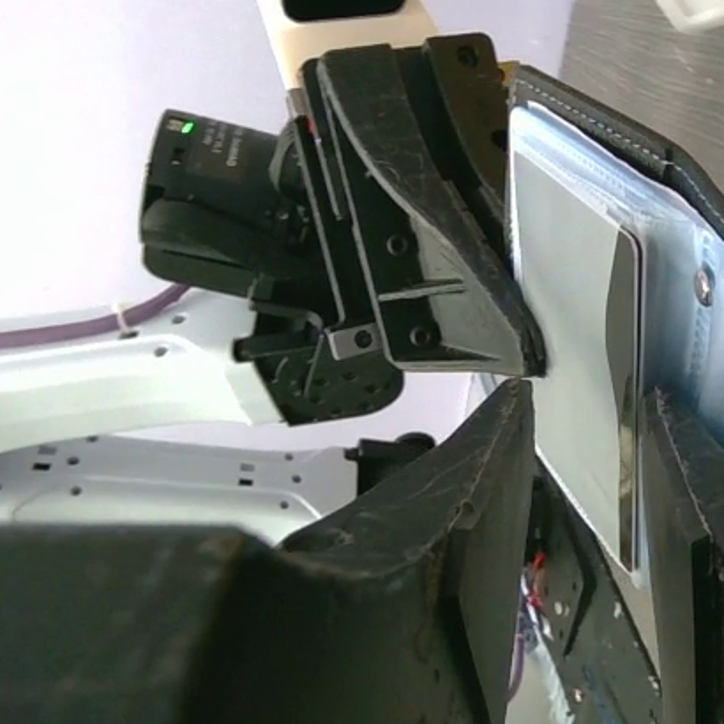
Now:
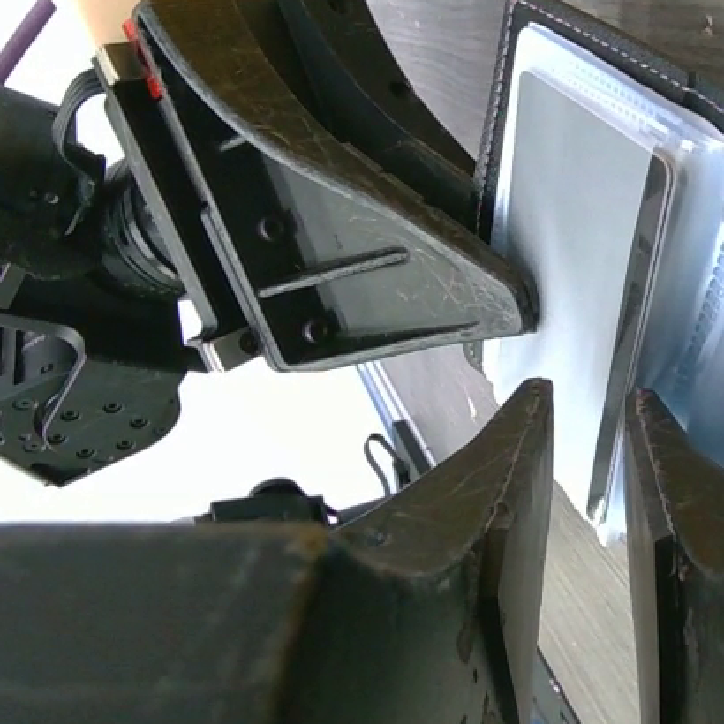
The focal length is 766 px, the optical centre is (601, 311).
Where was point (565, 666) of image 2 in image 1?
hidden
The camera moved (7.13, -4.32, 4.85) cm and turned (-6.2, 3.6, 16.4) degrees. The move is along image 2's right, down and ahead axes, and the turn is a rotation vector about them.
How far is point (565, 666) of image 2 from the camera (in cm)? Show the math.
In image 1: hidden, so can't triangulate
Depth by eye ≈ 34.8 cm
